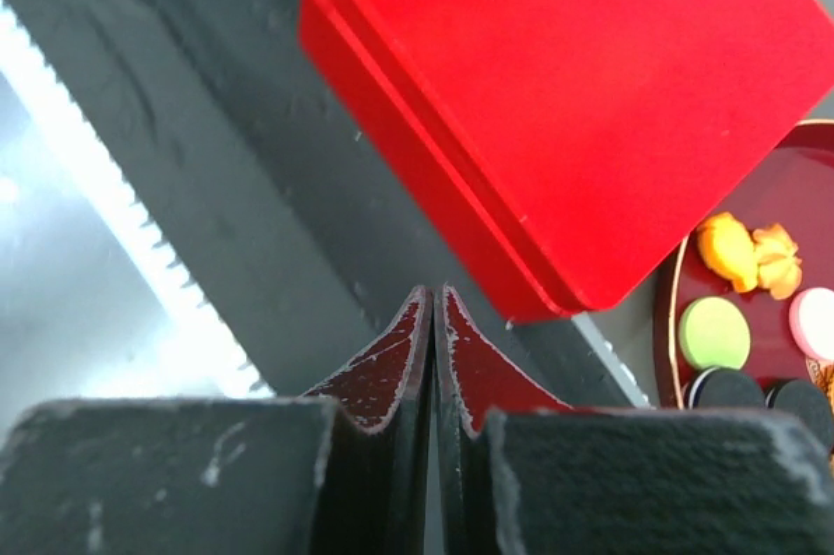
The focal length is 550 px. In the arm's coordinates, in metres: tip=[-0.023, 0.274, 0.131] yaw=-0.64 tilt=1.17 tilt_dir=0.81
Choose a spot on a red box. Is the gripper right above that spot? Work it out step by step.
Red box: at (570, 62)
Where the gripper would land: (367, 334)
Gap right in the picture ≈ 0.074 m
Gap up in the picture ≈ 0.115 m
Picture right, in the arm's axes = (cos(yaw), sin(yaw)) = (cos(-0.64), sin(-0.64)) = (0.802, -0.597)
Picture up, in the arm's axes = (-sin(yaw), cos(yaw)) = (0.597, 0.802)
Move = gap right × picture right + gap up × picture up = 0.074 × (0.802, -0.597) + 0.115 × (0.597, 0.802) = (0.128, 0.048) m
Target = tip + move = (-0.023, 0.274) + (0.128, 0.048) = (0.105, 0.322) m
Length of the move = √(0.128² + 0.048²) = 0.137 m
Lined up (within 0.02 m)? 0.137 ≥ 0.02, so no
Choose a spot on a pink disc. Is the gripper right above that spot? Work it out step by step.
Pink disc: at (822, 323)
Where the gripper would land: (367, 334)
Gap right in the picture ≈ 0.277 m
Gap up in the picture ≈ 0.012 m
Picture right, in the arm's axes = (cos(yaw), sin(yaw)) = (cos(-0.64), sin(-0.64)) = (0.802, -0.597)
Picture up, in the arm's axes = (-sin(yaw), cos(yaw)) = (0.597, 0.802)
Move = gap right × picture right + gap up × picture up = 0.277 × (0.802, -0.597) + 0.012 × (0.597, 0.802) = (0.229, -0.156) m
Target = tip + move = (-0.023, 0.274) + (0.229, -0.156) = (0.206, 0.118) m
Length of the move = √(0.229² + (-0.156)²) = 0.277 m
Lined up (within 0.02 m)? 0.277 ≥ 0.02, so no
